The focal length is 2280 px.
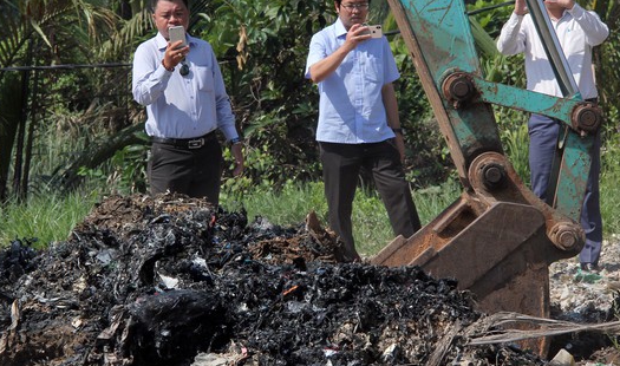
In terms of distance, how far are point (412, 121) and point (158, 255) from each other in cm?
1256

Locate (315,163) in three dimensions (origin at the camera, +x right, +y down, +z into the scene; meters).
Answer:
(0.06, -0.18, 21.52)

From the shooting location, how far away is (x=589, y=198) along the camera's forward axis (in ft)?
44.5

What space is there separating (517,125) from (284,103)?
2.23m

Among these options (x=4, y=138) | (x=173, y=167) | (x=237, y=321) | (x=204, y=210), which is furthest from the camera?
(x=4, y=138)

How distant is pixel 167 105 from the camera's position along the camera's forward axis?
12.8 m

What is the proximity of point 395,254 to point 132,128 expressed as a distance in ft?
35.3

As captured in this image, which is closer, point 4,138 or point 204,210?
point 204,210

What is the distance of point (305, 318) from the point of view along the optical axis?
905 centimetres

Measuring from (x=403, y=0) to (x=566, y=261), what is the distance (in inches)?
202

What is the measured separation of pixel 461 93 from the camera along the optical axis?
375 inches

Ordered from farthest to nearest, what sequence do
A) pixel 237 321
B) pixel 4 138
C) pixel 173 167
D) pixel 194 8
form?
pixel 194 8, pixel 4 138, pixel 173 167, pixel 237 321

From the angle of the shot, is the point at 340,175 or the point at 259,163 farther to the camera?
the point at 259,163

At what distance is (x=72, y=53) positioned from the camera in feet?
67.9

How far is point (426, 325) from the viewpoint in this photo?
8915 millimetres

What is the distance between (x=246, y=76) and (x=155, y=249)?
11.3 meters

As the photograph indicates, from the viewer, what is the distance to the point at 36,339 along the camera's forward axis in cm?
948

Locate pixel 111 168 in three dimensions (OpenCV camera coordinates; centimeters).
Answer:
(-187, -14, 2153)

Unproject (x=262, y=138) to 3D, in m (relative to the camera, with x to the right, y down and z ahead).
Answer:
(-0.44, -0.41, 21.31)

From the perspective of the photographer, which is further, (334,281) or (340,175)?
(340,175)

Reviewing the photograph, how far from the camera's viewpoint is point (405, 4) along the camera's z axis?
9544mm

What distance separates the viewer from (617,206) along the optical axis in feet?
55.5

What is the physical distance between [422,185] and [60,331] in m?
12.0
